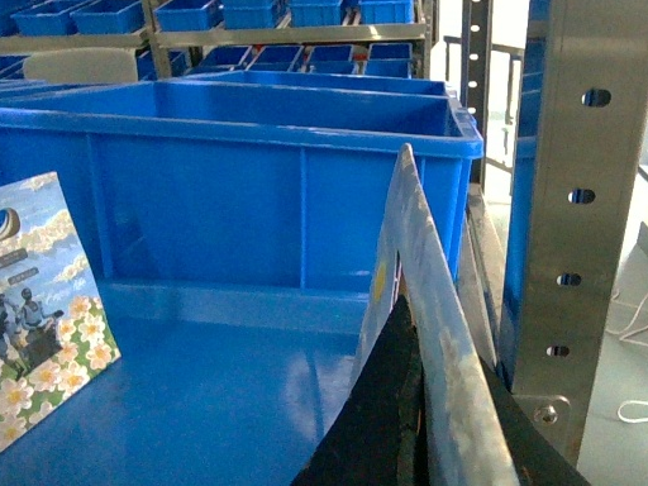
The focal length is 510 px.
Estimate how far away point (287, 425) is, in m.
0.346
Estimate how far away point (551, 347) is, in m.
0.297
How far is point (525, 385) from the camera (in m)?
0.308
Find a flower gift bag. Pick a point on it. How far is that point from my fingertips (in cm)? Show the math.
Where the fingertips would meet: pixel (419, 309), depth ≈ 10.1 cm
Flower gift bag: pixel (33, 333), depth ≈ 34.1 cm
Forward = object depth − fingertip depth = 34.1 − 10.1 = 24.0 cm
Right of the fingertips ≈ -24.0 cm
Down from the fingertips ≈ 7.1 cm
Total distance = √(forward² + right² + down²) = √(24.0² + (-24.0)² + 7.1²) = 34.7 cm
